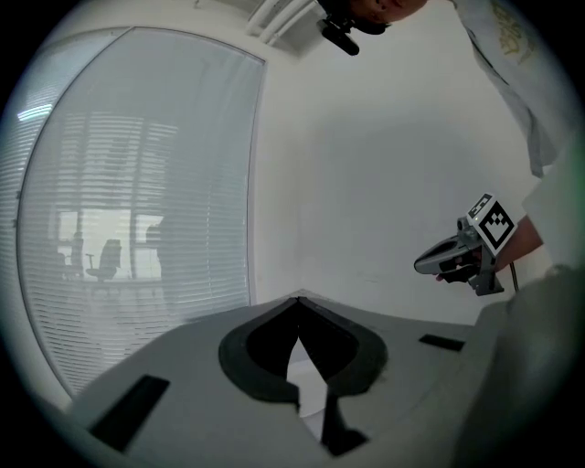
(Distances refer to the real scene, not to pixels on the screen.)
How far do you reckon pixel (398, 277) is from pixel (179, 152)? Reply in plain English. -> Just about 88.5 cm.
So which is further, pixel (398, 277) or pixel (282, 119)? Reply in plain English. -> Pixel (282, 119) is more distant.
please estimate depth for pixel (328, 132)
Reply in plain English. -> It's 62.3 cm away.
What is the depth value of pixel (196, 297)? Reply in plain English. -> Close to 42.0 cm.
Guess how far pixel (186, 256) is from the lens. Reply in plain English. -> I'd estimate 40.9 cm.
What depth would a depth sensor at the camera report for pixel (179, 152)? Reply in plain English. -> The camera is 37.8 cm from pixel (179, 152).
